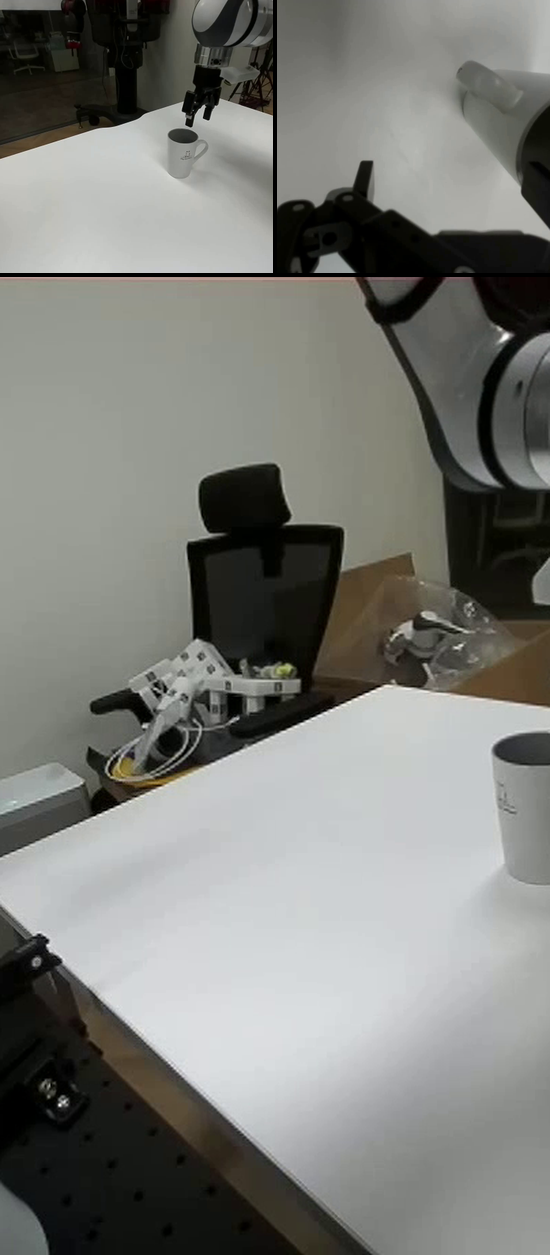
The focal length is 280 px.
> The cup at <497, 125> is how far from the camera? Answer in cm. A rough figure will do. Use a full sentence.
Looking through the camera, the cup at <497, 125> is about 20 centimeters away.
> Measure the straight-line distance from point <326, 61> to point <547, 253>. Answer in cm. A rough figure will do. Use a full sentence.
Point <326, 61> and point <547, 253> are 23 centimeters apart.
> Of point <547, 253> and point <380, 71>, which is a longer way from the camera? Use a full sentence.
Looking at point <547, 253> and point <380, 71>, the one further back is point <380, 71>.
